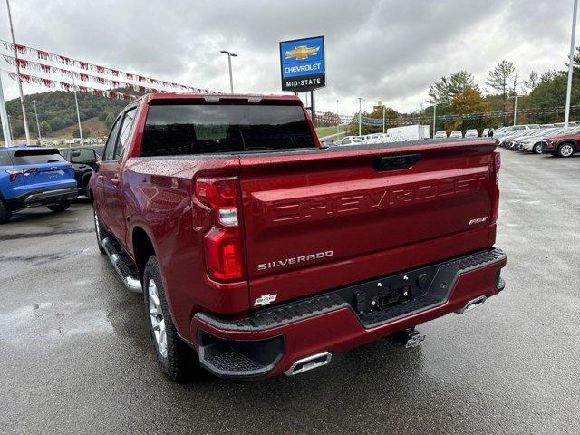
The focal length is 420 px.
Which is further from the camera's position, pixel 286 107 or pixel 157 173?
pixel 286 107

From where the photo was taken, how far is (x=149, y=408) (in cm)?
271

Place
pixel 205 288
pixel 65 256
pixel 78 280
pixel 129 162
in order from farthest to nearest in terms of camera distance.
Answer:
1. pixel 65 256
2. pixel 78 280
3. pixel 129 162
4. pixel 205 288

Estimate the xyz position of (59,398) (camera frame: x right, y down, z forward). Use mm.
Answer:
(-1599, 1254, 2883)

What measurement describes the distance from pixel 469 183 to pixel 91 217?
1001 centimetres

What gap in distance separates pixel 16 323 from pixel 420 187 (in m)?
4.15

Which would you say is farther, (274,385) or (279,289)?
(274,385)

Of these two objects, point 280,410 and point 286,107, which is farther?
point 286,107

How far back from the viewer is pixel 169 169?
2.43 m

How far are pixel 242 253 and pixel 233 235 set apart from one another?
10 centimetres

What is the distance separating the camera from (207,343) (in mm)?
2254

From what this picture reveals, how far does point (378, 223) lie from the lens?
244 cm

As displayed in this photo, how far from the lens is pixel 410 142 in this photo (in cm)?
277

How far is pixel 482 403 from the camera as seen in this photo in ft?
8.70

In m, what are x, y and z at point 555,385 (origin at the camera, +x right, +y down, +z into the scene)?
(1.79, 1.13, 2.80)

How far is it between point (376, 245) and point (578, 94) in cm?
6630

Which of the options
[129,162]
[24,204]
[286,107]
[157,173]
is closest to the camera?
[157,173]

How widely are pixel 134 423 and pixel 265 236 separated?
1534 millimetres

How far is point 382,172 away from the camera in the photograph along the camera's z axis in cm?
239

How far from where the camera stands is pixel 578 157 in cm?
2031

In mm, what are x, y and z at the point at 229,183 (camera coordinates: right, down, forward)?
(-288, -162, 1985)

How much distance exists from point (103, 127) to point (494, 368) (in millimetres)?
71320

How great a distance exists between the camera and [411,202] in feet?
8.29
